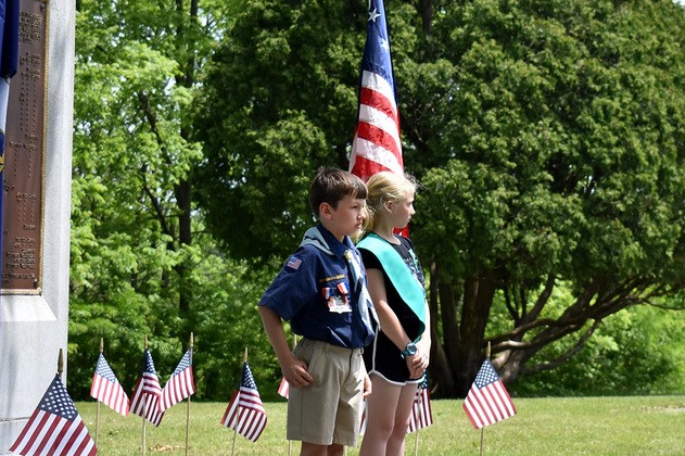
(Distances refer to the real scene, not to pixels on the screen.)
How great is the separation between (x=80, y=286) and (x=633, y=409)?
546 inches

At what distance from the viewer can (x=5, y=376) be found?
26.5ft

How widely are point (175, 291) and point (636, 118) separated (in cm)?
1205

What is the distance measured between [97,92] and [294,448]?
47.9 ft

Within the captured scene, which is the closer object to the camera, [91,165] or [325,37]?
[325,37]

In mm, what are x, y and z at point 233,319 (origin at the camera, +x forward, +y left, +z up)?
(30243, 2243, -1898)

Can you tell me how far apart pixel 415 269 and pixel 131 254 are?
70.7 feet

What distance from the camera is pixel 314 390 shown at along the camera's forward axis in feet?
21.9

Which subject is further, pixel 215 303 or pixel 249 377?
pixel 215 303

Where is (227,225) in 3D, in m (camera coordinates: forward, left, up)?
(23.83, 1.88, 0.05)

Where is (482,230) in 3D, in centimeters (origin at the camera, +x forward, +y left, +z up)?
(2185, -211, -4)

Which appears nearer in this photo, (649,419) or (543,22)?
(649,419)

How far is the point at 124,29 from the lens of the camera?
31.8 metres

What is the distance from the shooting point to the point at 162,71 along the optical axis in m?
28.2

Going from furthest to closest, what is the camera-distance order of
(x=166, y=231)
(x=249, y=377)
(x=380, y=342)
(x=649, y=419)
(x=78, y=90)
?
(x=166, y=231) > (x=78, y=90) > (x=649, y=419) > (x=249, y=377) > (x=380, y=342)

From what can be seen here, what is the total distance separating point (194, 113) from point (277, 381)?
26.7 ft

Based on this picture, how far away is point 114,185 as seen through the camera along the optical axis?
31.0m

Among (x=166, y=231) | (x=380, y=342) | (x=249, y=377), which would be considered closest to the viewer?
(x=380, y=342)

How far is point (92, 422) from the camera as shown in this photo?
17898 mm

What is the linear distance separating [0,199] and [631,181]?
58.5ft

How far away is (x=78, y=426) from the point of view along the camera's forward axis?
20.1ft

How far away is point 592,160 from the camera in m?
22.9

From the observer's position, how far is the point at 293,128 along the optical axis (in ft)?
73.6
